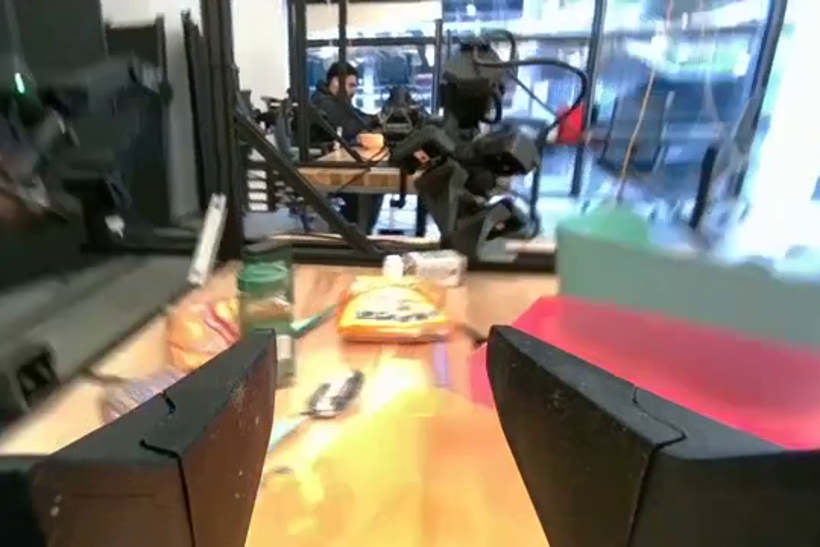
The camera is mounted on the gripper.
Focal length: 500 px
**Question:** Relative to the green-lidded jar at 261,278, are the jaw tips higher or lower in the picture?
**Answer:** Lower

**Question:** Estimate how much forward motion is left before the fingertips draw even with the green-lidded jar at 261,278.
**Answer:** Roughly 11.7 in

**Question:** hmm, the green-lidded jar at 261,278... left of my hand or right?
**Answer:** Left

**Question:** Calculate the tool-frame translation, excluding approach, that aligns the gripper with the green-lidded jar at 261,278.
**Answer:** 3.3 in left, 3.9 in down

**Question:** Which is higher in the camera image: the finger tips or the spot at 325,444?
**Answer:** The finger tips

